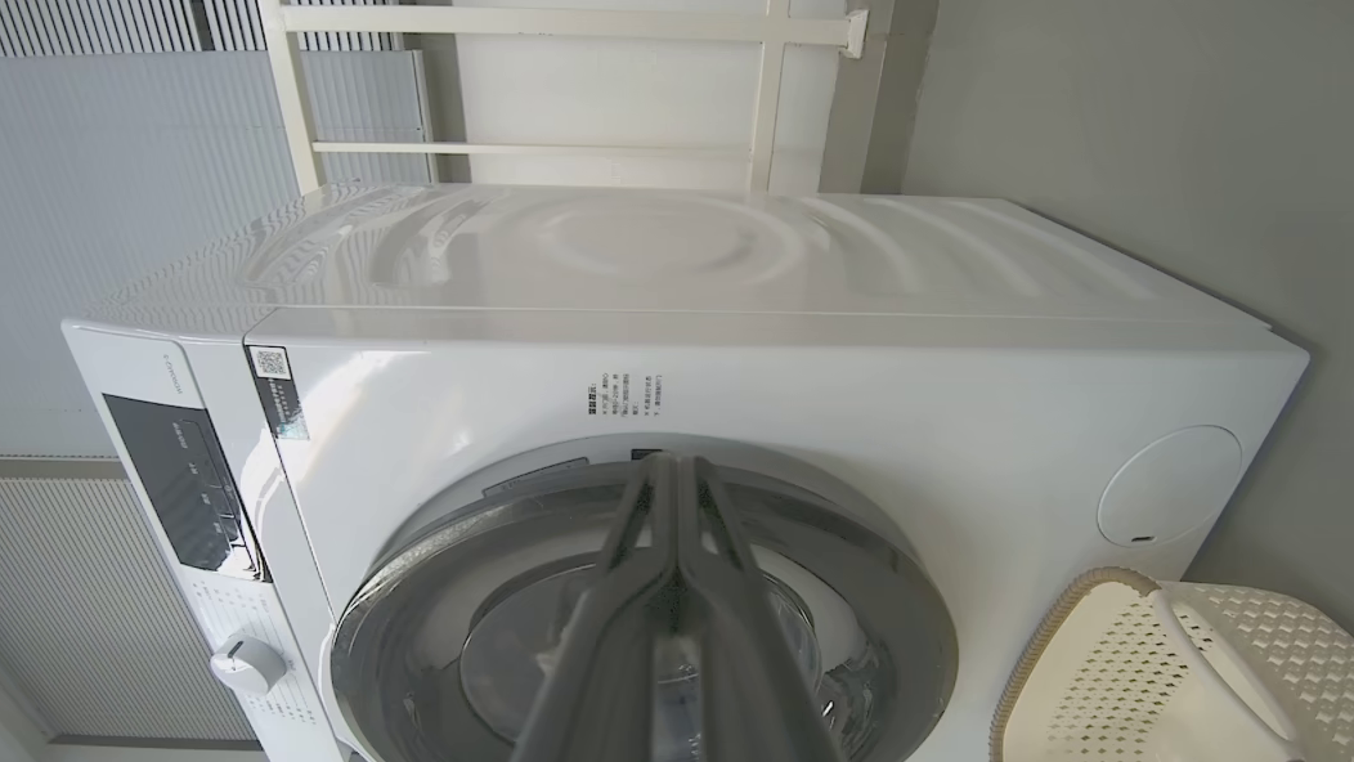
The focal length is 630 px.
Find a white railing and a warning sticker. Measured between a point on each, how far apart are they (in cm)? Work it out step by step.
White railing: at (775, 27), depth ≈ 97.4 cm
Warning sticker: at (626, 394), depth ≈ 38.6 cm
Gap in the image plane ≈ 57.9 cm
Depth gap = 97.4 − 38.6 = 58.8 cm
Distance = √(gap in the image plane² + depth gap²) = √(57.9² + 58.8²) = 82.5 cm
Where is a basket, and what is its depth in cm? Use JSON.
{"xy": [1204, 716], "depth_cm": 48.1}
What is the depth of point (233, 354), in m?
0.367
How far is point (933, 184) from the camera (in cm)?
93.7
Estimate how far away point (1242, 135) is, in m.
0.456
